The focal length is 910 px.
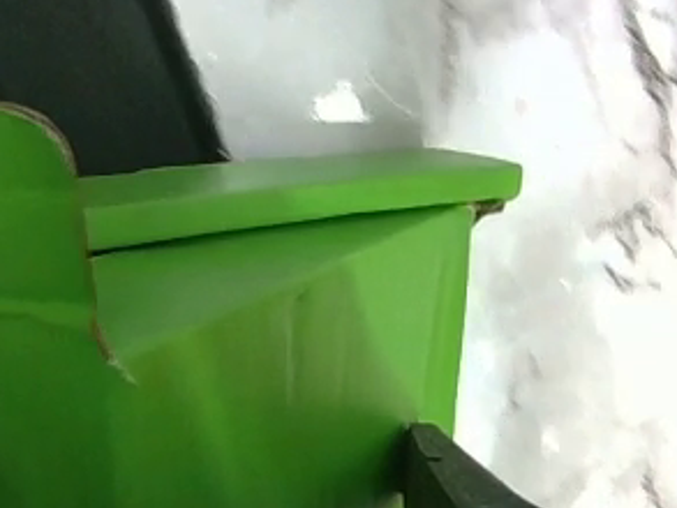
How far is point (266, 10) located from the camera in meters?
0.156

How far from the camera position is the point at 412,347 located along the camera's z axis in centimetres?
13.5

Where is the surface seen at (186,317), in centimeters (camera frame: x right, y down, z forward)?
(-1.5, 0.6, 9.1)

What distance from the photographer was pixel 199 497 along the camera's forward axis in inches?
3.73

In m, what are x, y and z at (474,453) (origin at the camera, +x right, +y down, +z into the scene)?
(0.028, 0.042, 0.190)

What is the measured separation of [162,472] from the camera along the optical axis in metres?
0.089

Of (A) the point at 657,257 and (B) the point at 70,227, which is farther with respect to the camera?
(A) the point at 657,257

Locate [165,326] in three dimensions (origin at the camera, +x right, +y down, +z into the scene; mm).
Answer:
(-17, 7, 88)

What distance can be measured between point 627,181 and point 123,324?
0.124 metres

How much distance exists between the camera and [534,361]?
0.618 ft

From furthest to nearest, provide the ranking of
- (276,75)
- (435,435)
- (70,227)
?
1. (276,75)
2. (435,435)
3. (70,227)

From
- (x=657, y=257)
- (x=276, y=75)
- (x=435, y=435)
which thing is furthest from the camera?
(x=657, y=257)

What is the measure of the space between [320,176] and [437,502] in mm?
49

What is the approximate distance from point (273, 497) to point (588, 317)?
0.332 ft

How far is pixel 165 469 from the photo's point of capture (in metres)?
0.089

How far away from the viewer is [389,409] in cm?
13.2

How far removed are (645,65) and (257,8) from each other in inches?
2.91

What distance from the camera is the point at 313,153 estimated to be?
0.164 meters

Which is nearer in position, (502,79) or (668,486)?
(502,79)

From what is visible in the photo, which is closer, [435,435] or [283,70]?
[435,435]

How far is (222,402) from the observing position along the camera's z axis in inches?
3.77
